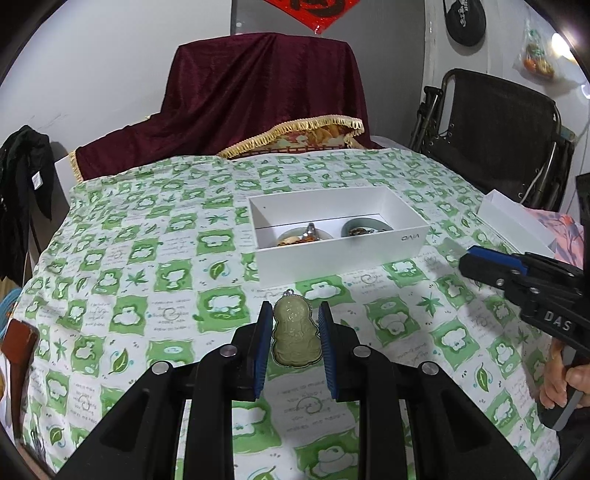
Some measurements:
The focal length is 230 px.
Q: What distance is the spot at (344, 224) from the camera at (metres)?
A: about 0.285 m
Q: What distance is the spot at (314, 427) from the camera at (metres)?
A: about 0.114 m
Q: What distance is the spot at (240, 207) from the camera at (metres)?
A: about 0.310 m
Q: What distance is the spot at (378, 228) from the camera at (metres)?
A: about 0.280 m
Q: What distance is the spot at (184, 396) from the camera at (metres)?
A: about 0.063 m
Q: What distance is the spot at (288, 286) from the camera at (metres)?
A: about 0.207 m
